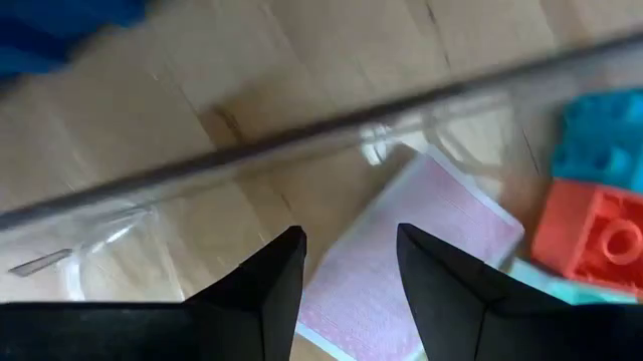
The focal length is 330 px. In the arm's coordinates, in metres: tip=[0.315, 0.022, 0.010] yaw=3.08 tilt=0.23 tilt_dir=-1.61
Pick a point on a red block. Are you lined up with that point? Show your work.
Red block: at (593, 241)
Where the gripper would land: (349, 225)
Offset right in the picture ≈ 0.087 m
Offset up in the picture ≈ -0.003 m
Picture right, in the arm's axes = (cos(yaw), sin(yaw)) = (cos(3.08), sin(3.08)) = (-0.998, 0.062)
Picture up, in the arm's axes = (-sin(yaw), cos(yaw)) = (-0.062, -0.998)
Move = offset right × picture right + offset up × picture up = 0.087 × (-0.998, 0.062) + (-0.003) × (-0.062, -0.998) = (-0.087, 0.008) m
Goal = tip + move = (0.315, 0.022) + (-0.087, 0.008) = (0.228, 0.030) m
Length of the move = √((-0.087)² + 0.008²) = 0.087 m
Lined up (within 0.02 m)? 0.087 ≥ 0.02, so no
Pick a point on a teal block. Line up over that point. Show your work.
Teal block: at (603, 134)
Where the gripper would land: (349, 225)
Offset right in the picture ≈ 0.091 m
Offset up in the picture ≈ 0.036 m
Picture right, in the arm's axes = (cos(yaw), sin(yaw)) = (cos(3.08), sin(3.08)) = (-0.998, 0.062)
Picture up, in the arm's axes = (-sin(yaw), cos(yaw)) = (-0.062, -0.998)
Move = offset right × picture right + offset up × picture up = 0.091 × (-0.998, 0.062) + 0.036 × (-0.062, -0.998) = (-0.093, -0.030) m
Goal = tip + move = (0.315, 0.022) + (-0.093, -0.030) = (0.222, -0.008) m
Length of the move = √((-0.093)² + (-0.030)²) = 0.098 m
Lined up to begin with (within 0.02 m)? 0.098 ≥ 0.02, so no
